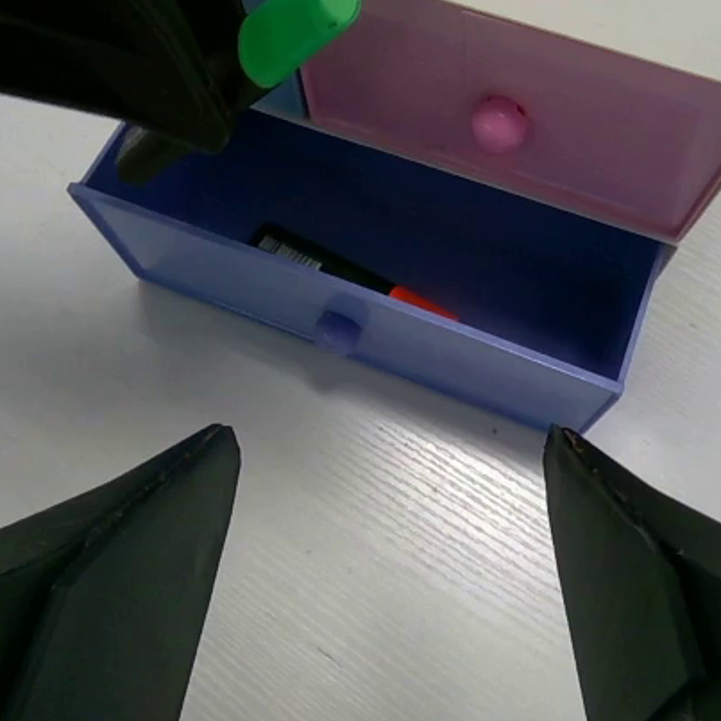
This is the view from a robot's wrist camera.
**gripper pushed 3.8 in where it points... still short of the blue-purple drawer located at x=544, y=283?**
Yes

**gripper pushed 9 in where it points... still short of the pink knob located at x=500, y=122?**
No

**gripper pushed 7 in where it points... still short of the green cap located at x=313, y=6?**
No

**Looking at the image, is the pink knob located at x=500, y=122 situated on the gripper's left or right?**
Right

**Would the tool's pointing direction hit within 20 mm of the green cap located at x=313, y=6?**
No

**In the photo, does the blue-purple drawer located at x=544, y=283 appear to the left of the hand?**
No

